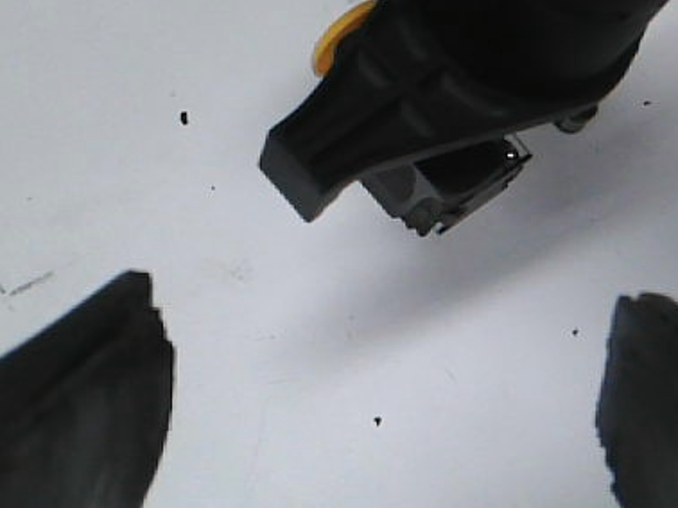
Query: Depth to the point at x=296, y=341, please. Report lengths in centimeters. Just the number.
Result: 33.7
Query: Give me the range from the camera to the point at x=47, y=74. Report lengths in centimeters. Just the number.
Result: 38.2
Query: closest to cam between the point at x=196, y=31 and the point at x=268, y=402?
Result: point at x=268, y=402
